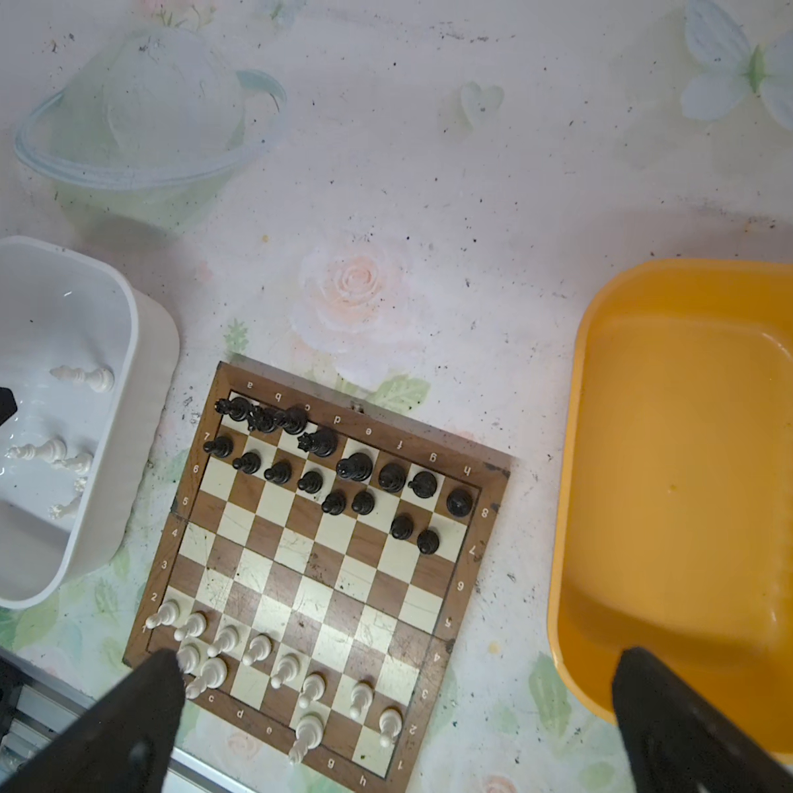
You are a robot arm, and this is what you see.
- Down or up in the picture: which way must the board at (294, 573) go to end up at the black pawn at (219, 447)?
= up
- The board at (294, 573) is the target. Which way does the yellow tray at (725, 560) have to move in the image to reach it, right or left?
= left
- Name the horizontal side of the gripper, as seen in the picture, where the black pawn at (219, 447) is.
= left
